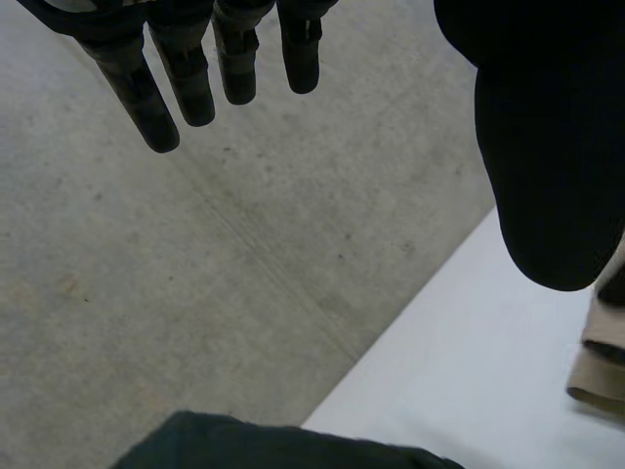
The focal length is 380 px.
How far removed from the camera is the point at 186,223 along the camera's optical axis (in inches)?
24.67

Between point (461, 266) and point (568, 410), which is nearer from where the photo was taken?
point (568, 410)

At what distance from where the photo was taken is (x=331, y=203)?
70.0 cm

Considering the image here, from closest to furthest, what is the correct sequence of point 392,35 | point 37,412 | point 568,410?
1. point 568,410
2. point 37,412
3. point 392,35

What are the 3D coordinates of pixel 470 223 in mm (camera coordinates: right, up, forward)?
(317, 29, 773)

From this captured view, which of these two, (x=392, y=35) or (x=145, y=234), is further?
(x=392, y=35)

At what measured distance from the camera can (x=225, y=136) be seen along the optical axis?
2.192ft

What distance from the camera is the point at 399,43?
2.623 feet

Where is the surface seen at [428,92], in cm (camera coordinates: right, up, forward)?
(24.0, 30.4, 79.8)

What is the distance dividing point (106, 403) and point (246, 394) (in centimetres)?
20.3

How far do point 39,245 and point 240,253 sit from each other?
0.297 meters

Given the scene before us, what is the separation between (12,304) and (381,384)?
538 mm

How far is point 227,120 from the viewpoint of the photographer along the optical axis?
0.674m

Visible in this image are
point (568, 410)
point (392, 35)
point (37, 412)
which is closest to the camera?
point (568, 410)

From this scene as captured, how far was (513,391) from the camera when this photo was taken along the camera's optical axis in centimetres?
33.8

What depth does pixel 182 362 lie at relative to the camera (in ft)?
1.942

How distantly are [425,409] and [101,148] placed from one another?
0.601 metres

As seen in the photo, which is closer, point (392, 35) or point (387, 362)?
point (387, 362)

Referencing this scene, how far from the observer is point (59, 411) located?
540 mm

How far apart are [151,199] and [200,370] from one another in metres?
0.283

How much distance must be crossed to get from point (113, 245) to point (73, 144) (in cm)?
17.4

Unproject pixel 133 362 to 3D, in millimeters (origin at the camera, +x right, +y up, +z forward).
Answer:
(-272, -187, 574)

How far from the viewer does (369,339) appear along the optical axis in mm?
677
